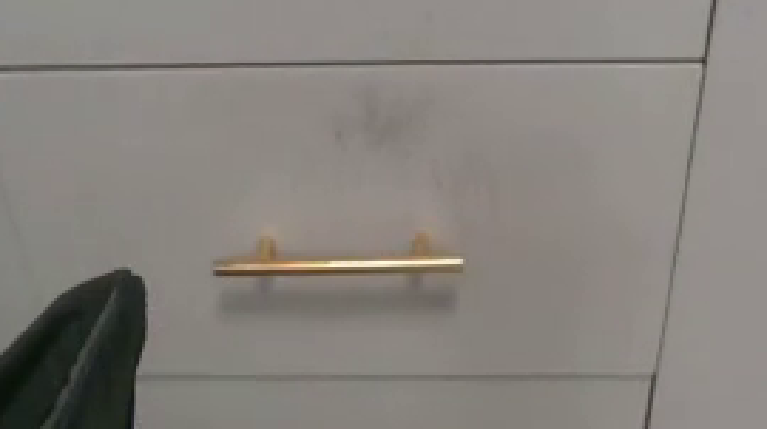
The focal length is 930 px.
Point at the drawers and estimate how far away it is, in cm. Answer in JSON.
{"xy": [339, 205], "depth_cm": 57.1}
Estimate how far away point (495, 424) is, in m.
0.697
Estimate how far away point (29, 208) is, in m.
0.575
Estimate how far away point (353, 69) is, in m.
0.513
